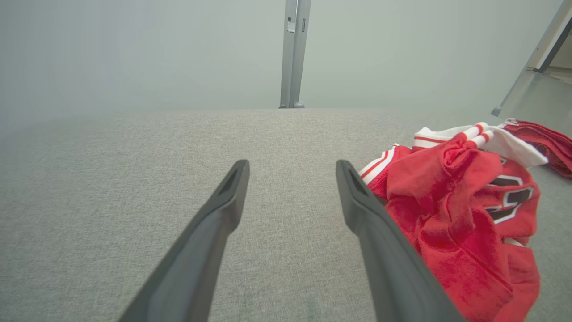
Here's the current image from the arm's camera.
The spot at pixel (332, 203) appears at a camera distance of 23.9 centimeters.
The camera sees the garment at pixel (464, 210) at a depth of 14.1 centimeters.
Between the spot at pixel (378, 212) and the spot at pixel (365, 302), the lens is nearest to the spot at pixel (378, 212).
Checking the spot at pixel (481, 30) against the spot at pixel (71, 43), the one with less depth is the spot at pixel (71, 43).
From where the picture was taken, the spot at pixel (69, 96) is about 62.1 centimeters away.
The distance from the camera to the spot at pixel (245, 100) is 73.0 centimeters.
